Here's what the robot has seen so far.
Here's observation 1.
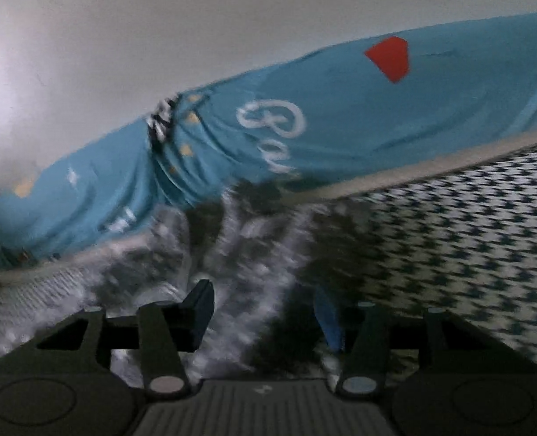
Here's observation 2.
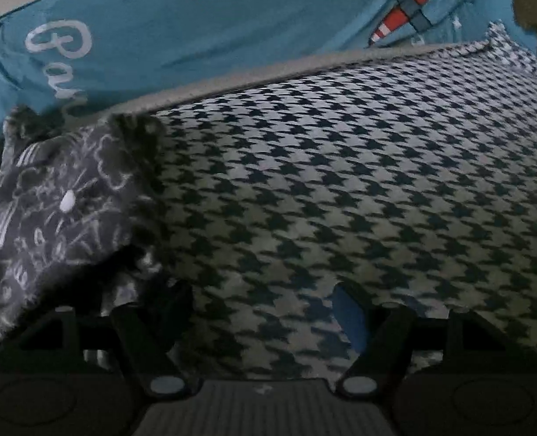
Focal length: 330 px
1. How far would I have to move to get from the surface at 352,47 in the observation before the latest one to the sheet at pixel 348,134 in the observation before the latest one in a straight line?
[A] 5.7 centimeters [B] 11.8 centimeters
[B]
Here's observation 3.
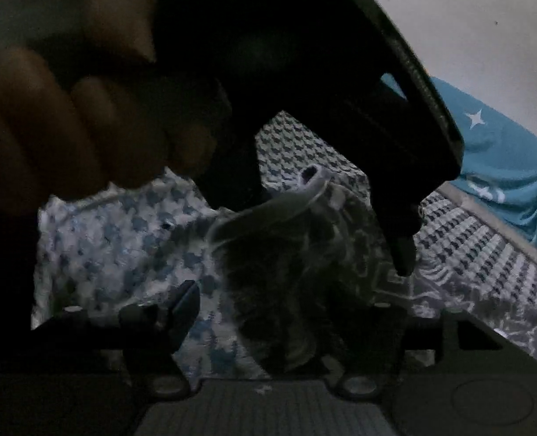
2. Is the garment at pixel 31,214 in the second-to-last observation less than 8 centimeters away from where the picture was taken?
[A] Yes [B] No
[B]
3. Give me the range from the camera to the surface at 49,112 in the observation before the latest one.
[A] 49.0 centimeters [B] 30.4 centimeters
[B]
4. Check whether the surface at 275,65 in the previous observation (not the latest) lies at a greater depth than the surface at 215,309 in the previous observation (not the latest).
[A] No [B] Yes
[B]
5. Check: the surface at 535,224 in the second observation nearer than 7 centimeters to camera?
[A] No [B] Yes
[A]
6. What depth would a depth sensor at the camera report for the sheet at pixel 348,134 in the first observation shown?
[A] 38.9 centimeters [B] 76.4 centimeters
[A]
